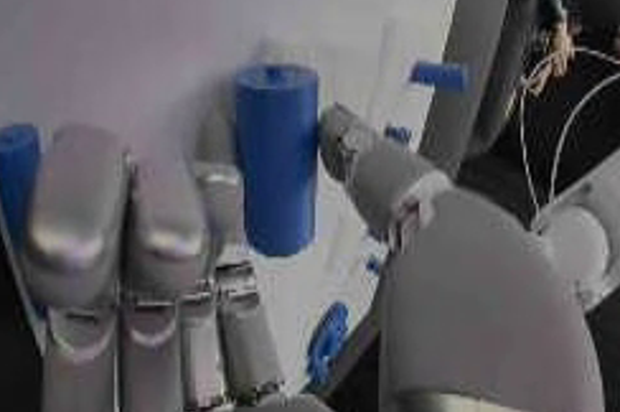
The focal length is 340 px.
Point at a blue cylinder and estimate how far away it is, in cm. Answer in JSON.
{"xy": [11, 151], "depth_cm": 6.6}
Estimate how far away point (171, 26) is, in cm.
10.8
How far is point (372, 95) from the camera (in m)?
0.23
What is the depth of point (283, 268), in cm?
22.9
